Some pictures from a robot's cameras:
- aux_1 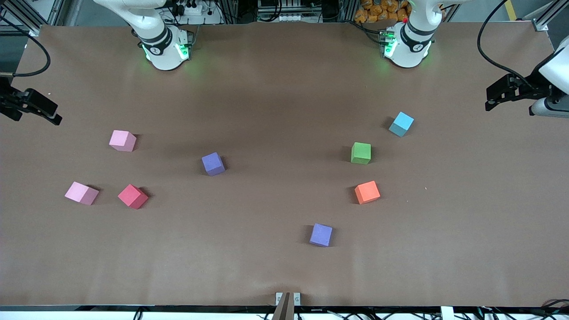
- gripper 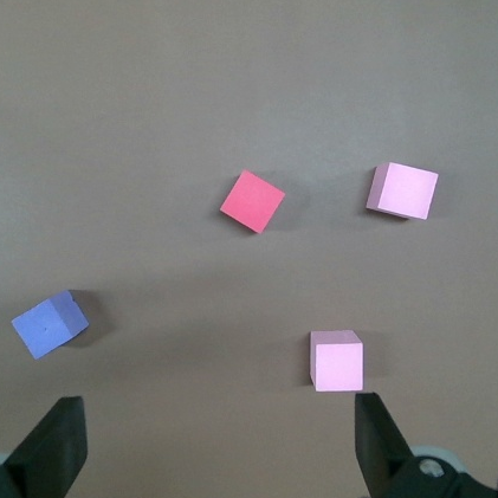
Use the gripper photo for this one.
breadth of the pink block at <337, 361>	7cm.
